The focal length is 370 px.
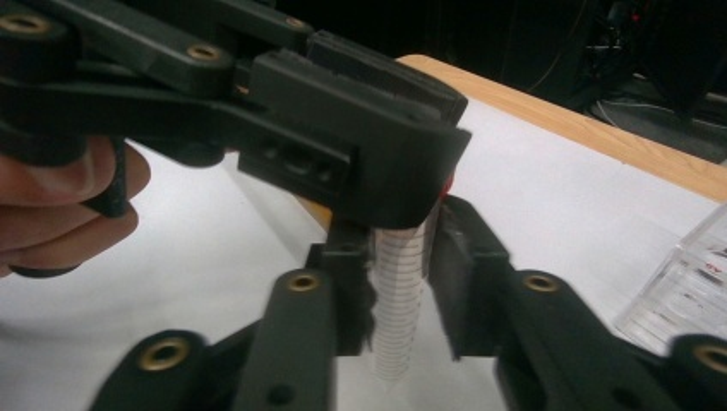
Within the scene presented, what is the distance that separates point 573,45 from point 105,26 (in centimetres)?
159.3

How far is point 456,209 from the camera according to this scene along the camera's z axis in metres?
0.108

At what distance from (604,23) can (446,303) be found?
1892mm

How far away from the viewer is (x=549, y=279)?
0.084m

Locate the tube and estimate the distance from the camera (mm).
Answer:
(402, 297), 110 mm

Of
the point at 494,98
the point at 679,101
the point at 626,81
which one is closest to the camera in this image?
the point at 494,98

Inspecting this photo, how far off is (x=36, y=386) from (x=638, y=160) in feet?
1.744

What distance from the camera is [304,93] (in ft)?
0.173

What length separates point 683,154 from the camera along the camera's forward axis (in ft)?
1.273

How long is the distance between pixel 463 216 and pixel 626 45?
1995mm

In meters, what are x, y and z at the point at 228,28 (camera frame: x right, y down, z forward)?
(-0.030, -0.040, 0.083)

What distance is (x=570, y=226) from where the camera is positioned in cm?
29.2

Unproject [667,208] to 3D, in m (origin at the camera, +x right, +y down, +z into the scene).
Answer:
(0.249, 0.003, 0.301)

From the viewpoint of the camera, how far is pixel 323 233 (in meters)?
0.301

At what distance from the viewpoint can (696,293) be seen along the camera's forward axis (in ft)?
0.632

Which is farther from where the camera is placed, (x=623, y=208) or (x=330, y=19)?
(x=330, y=19)

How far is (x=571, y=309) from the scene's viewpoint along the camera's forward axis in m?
0.075

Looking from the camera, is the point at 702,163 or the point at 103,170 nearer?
the point at 103,170
